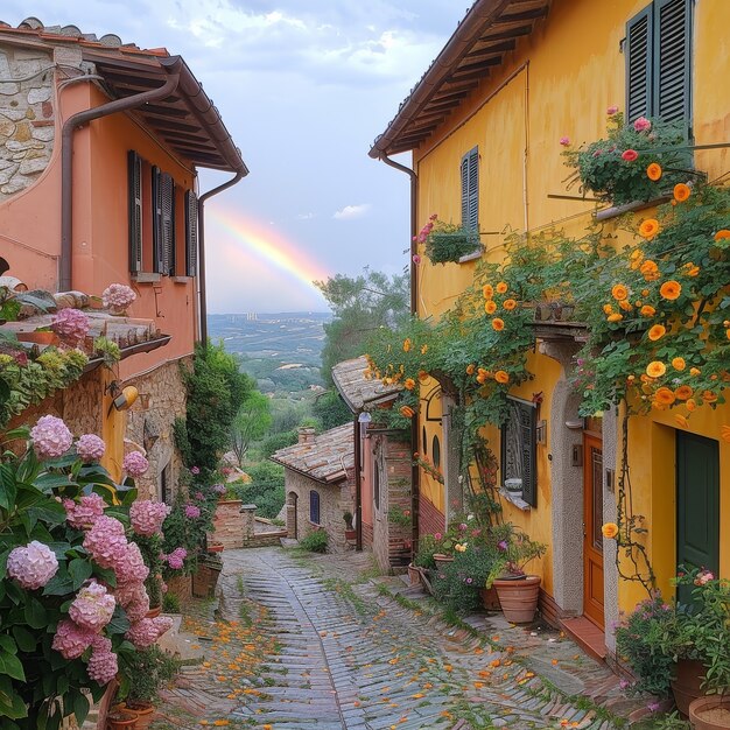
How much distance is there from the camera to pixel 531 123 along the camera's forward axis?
9453 millimetres

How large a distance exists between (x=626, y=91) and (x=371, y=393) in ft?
35.1

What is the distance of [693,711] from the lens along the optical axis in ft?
16.6

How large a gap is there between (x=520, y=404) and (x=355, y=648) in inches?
149

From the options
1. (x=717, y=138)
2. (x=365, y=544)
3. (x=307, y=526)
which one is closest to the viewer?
(x=717, y=138)

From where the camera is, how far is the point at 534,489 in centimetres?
930

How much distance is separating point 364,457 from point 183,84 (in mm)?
13478

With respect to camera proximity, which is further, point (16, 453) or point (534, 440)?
point (534, 440)

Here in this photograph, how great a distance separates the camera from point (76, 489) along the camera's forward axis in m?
3.69

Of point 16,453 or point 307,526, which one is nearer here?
point 16,453

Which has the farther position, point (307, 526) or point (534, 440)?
point (307, 526)

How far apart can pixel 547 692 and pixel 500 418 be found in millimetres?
3574

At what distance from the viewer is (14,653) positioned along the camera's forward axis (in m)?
3.20

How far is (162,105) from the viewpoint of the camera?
32.3ft

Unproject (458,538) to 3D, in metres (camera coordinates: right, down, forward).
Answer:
(1.18, 2.17, 11.09)

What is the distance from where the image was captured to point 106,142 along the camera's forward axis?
8977mm

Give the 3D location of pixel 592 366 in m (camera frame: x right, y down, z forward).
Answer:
(1.57, 0.01, 6.09)

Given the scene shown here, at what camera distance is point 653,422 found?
636cm

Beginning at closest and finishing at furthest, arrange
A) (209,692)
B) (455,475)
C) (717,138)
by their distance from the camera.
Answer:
(717,138), (209,692), (455,475)

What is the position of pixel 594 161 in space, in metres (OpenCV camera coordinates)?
(1.51, -1.34, 5.83)

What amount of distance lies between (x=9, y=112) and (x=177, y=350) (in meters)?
4.91

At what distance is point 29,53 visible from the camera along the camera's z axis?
848cm

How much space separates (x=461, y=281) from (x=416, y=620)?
477cm
